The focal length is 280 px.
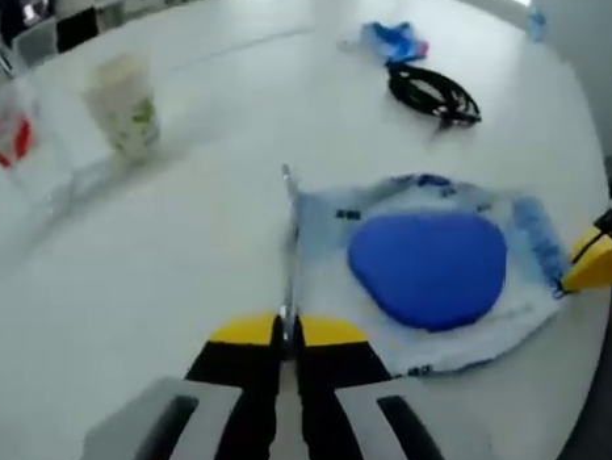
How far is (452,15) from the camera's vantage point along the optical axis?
27.73 inches

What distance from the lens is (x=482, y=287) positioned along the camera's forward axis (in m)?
0.139

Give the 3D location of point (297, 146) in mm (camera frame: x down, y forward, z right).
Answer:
(-65, 212, -6)

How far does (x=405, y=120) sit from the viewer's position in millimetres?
242

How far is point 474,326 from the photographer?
0.129 m

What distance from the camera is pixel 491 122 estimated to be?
257 mm

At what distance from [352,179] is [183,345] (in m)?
0.153

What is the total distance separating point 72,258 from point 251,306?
0.439 ft

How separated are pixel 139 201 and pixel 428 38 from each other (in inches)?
23.01

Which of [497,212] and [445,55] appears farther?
[445,55]

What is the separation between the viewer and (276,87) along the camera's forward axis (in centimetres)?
26.8

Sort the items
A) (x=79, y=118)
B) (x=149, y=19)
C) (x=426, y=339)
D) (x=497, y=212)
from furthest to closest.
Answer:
(x=149, y=19) → (x=79, y=118) → (x=497, y=212) → (x=426, y=339)

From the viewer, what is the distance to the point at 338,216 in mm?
168

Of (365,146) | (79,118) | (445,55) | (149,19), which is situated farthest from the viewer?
(149,19)

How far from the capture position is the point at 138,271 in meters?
0.146

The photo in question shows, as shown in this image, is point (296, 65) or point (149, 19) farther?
point (149, 19)

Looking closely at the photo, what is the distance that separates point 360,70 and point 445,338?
30.9cm

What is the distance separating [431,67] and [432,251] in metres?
0.324

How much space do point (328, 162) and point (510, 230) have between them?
0.149 meters

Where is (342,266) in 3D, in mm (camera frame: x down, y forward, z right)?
(20, 149, 20)

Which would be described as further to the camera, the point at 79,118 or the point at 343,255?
the point at 79,118

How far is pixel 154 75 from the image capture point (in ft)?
0.967

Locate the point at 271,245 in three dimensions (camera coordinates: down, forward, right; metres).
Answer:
(0.009, 0.163, -0.020)
